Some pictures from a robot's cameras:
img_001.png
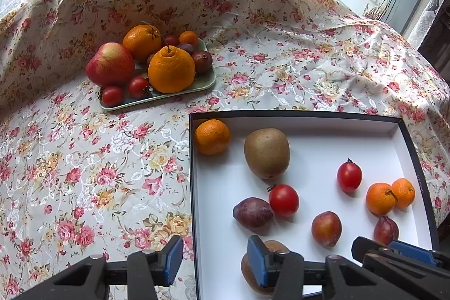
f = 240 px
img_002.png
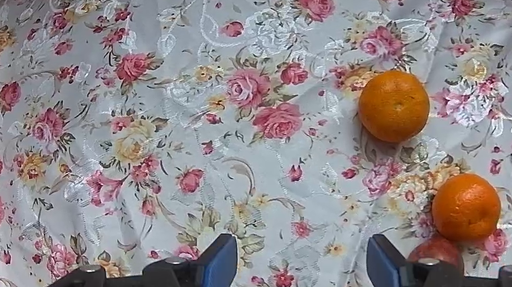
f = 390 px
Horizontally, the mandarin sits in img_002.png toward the right.
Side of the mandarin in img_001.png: right.
